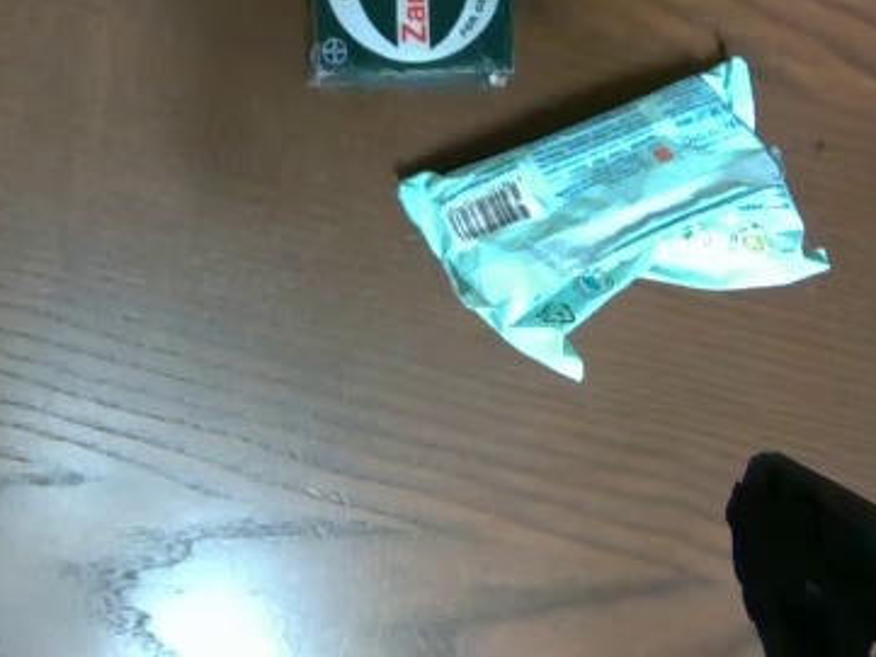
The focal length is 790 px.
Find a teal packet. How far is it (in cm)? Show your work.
Position in the image: (644, 195)
Opposite edges: (459, 292), (781, 160)
Apparent size = √((781 - 459)² + (292 - 160)²) = 348 px
True size ≈ 10.7 cm
Distance = focal length · true size / apparent size = 790 · 10.7 / 348 = 24.3 cm
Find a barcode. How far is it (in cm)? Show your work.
Position in the image: (493, 209)
Opposite edges: (454, 227), (523, 197)
Apparent size = √((523 - 454)² + (227 - 197)²) = 75 px
True size ≈ 2.3 cm
Distance = focal length · true size / apparent size = 790 · 2.3 / 75 = 24.2 cm
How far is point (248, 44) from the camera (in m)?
0.26
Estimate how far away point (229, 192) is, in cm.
25.7
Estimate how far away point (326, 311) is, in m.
0.26
